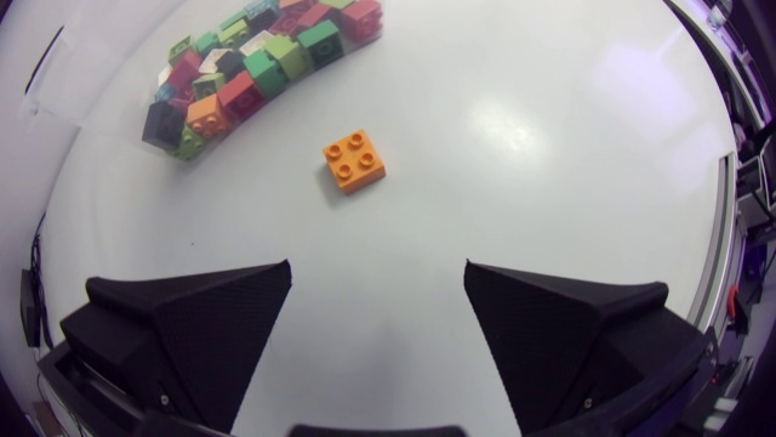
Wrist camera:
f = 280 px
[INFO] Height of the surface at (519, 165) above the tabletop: 0 mm
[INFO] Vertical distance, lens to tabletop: 180 mm
